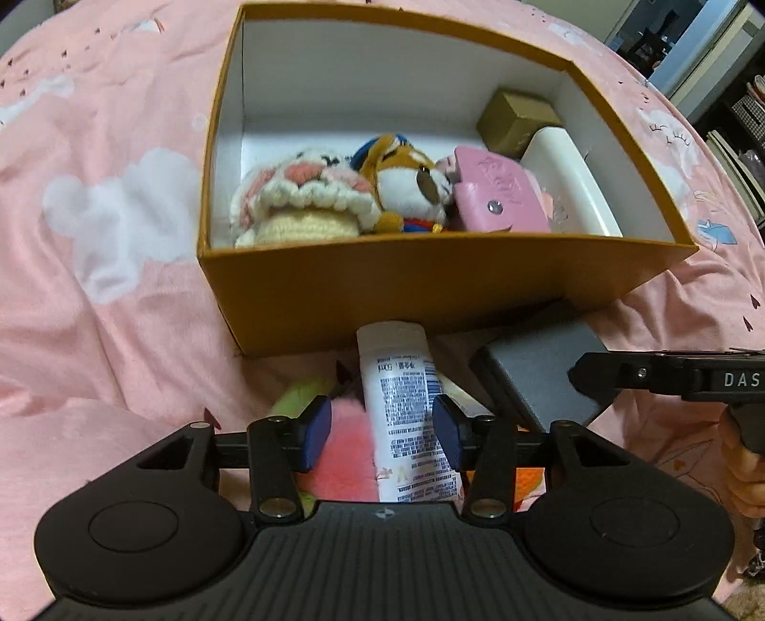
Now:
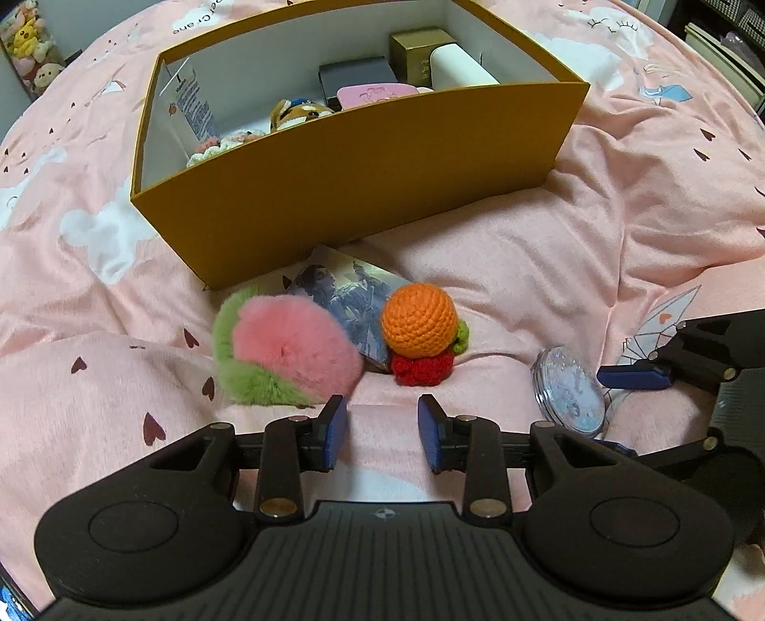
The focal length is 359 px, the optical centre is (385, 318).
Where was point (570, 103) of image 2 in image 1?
[674, 257]
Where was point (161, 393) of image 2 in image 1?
hidden
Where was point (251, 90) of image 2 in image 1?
[327, 91]
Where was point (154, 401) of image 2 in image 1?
hidden
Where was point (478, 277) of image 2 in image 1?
hidden
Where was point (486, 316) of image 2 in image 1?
hidden
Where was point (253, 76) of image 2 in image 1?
[337, 76]
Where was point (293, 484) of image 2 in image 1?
on the gripper
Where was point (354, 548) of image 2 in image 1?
on the gripper
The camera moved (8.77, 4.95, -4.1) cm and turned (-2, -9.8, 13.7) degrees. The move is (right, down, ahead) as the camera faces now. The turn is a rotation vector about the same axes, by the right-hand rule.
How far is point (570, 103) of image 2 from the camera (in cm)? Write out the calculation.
Match in image 1: (674, 257)
Lens distortion: too large to triangulate
Estimated depth ≈ 19.1 cm
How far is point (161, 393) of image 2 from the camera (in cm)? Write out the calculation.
Match in image 1: hidden, so can't triangulate
Estimated depth ≈ 12.9 cm
